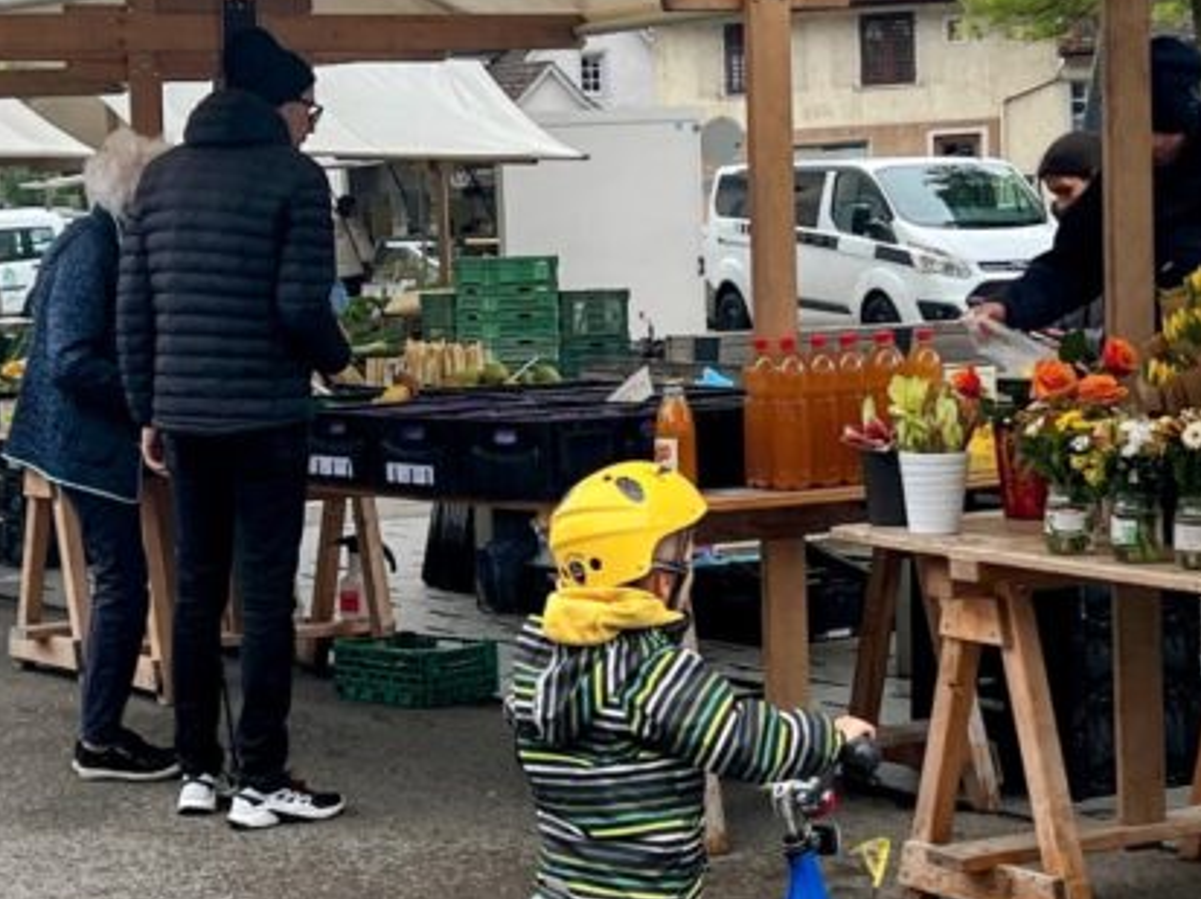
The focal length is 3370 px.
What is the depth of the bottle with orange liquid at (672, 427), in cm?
839.1
